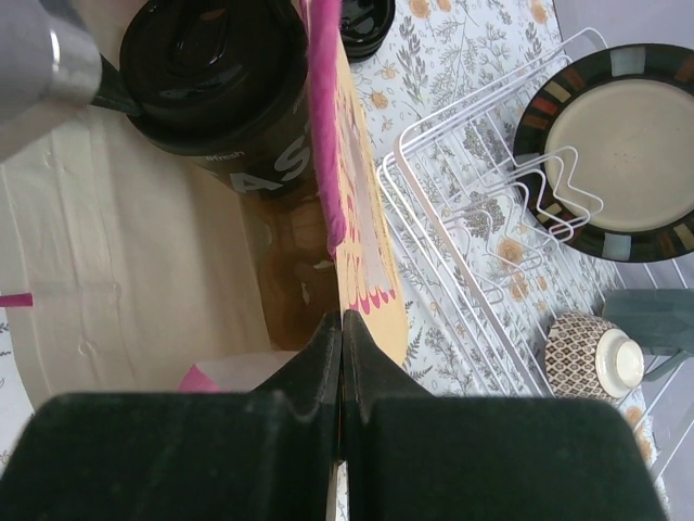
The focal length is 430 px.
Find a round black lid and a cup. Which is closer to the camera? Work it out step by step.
Round black lid: at (206, 64), depth ≈ 17.5 cm
Cup: at (593, 360), depth ≈ 45.0 cm
Compare the depths: 17.5 < 45.0
Closer to the camera: round black lid
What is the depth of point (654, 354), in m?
0.50
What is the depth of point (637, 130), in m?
0.41
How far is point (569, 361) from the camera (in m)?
0.46
